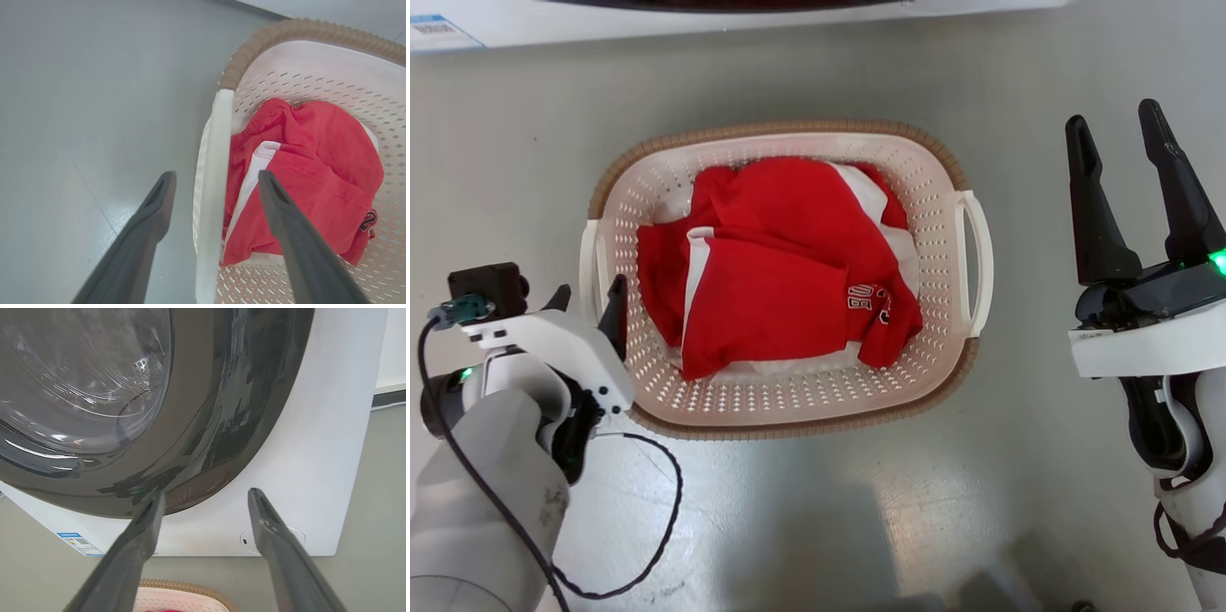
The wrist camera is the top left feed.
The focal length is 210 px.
The surface at [64, 184] sits 227 mm from the camera.
The depth of the surface at [376, 23] is 210 mm.
In the comparison between the surface at [102, 84] and the surface at [333, 148], the closer to the camera is the surface at [333, 148].
From where the picture was taken, the surface at [194, 118] is about 246 mm away.
As the crow flies, the garment seen at [314, 168] to the surface at [102, 84] is 239 mm.
